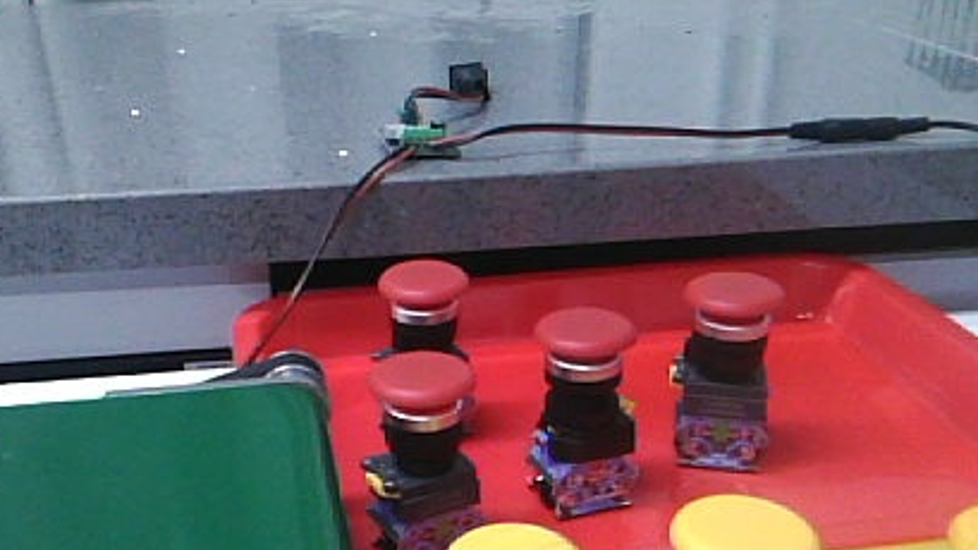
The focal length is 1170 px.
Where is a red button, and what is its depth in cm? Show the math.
Location: (412, 381)
Edge pixels: (369, 382), (474, 382)
Size in pixels = 474 − 369 = 105 px
Real size ≈ 3.6 cm
Depth = focal length × real size ÷ size in pixels = 1170 × 3.6 ÷ 105 = 40.1 cm
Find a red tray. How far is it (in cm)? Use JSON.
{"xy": [907, 422], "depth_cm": 52.4}
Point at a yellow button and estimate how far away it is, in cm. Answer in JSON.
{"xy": [742, 541], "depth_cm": 31.7}
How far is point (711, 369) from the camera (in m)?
0.473
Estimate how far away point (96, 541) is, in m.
0.338
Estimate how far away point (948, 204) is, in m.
0.591
